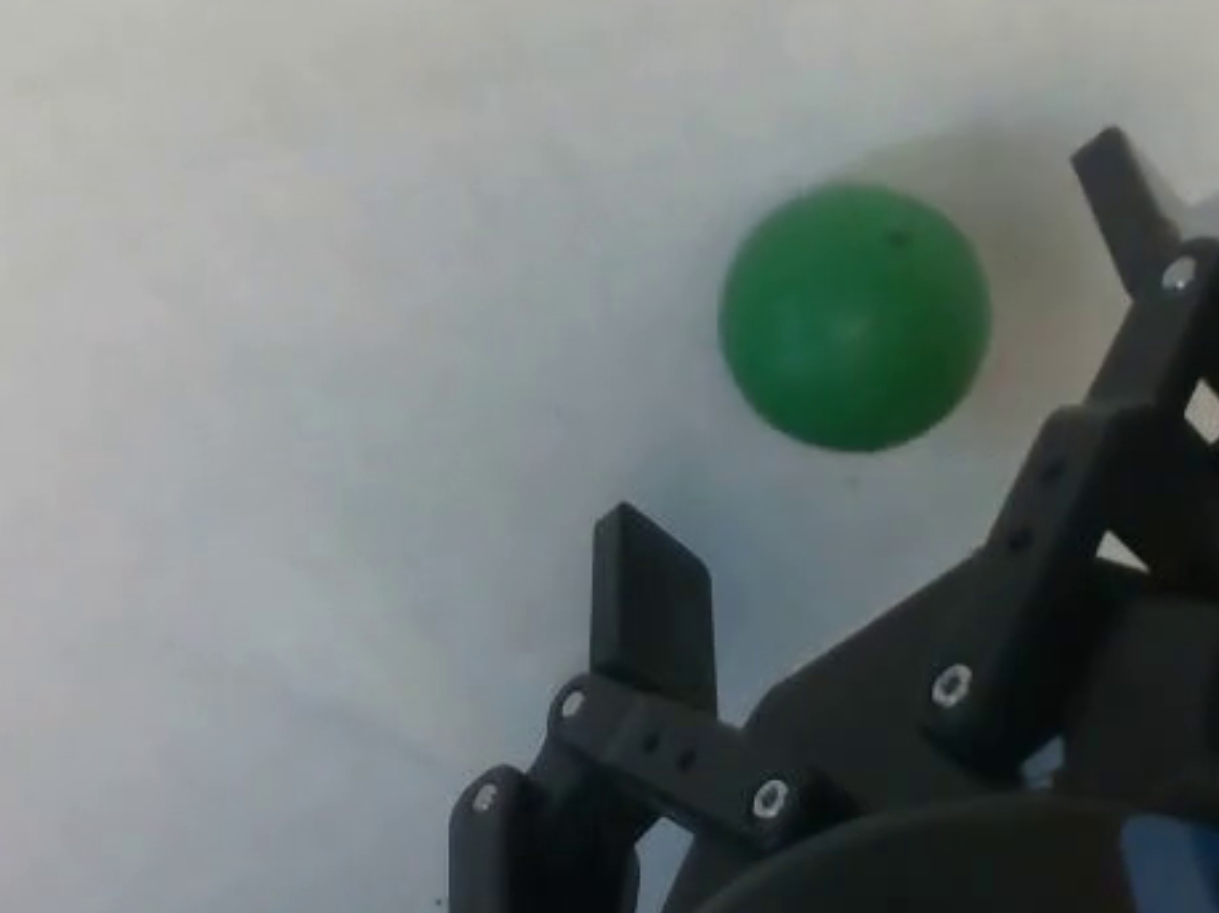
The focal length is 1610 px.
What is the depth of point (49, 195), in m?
0.294
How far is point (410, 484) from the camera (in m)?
0.325
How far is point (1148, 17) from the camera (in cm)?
25.1
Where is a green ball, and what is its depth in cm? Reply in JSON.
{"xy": [853, 298], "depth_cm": 24.4}
